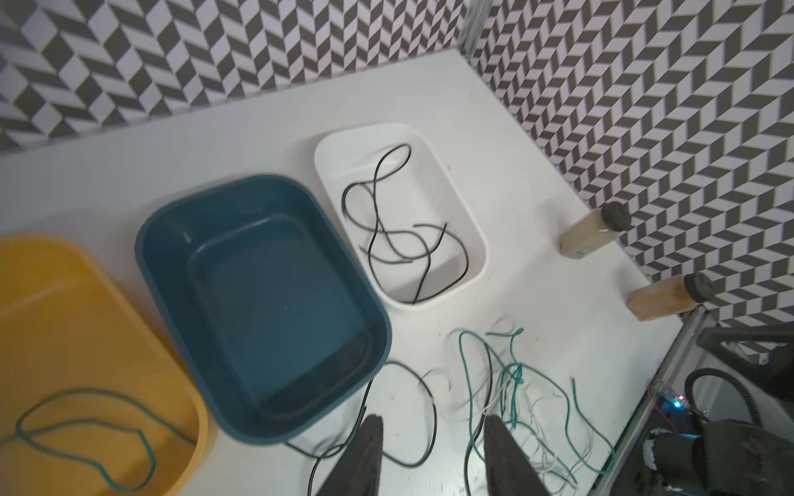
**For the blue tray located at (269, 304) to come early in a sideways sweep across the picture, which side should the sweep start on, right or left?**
left

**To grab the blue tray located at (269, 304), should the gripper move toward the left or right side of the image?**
left

